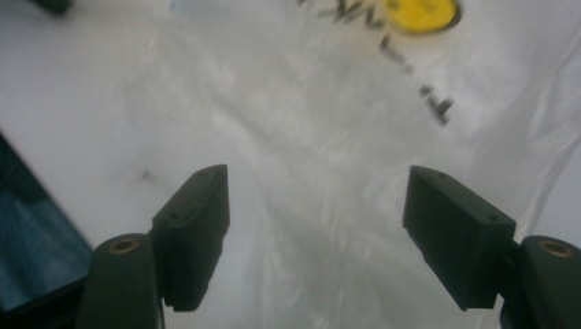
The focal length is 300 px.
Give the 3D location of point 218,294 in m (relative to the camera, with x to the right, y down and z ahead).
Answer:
(-0.038, 0.069, 0.158)

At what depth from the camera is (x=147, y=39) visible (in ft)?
0.77

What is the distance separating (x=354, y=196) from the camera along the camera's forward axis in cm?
18.4

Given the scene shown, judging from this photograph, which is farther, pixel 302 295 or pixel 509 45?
pixel 509 45

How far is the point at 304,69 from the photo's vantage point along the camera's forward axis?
0.740 ft

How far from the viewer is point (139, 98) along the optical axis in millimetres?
210

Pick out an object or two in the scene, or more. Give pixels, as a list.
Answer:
- film (329,124)

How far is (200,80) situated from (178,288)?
179mm

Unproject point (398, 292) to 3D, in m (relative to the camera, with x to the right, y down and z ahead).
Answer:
(0.059, 0.070, 0.162)

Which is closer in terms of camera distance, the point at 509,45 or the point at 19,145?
the point at 19,145

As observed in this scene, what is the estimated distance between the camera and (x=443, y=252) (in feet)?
0.25

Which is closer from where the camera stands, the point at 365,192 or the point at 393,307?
the point at 393,307

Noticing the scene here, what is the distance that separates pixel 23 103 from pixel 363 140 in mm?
235

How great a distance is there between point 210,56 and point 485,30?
0.22 metres

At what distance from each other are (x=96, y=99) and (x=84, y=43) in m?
0.06

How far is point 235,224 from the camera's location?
174mm

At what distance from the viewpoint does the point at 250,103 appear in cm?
21.1

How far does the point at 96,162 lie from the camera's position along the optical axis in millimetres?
188
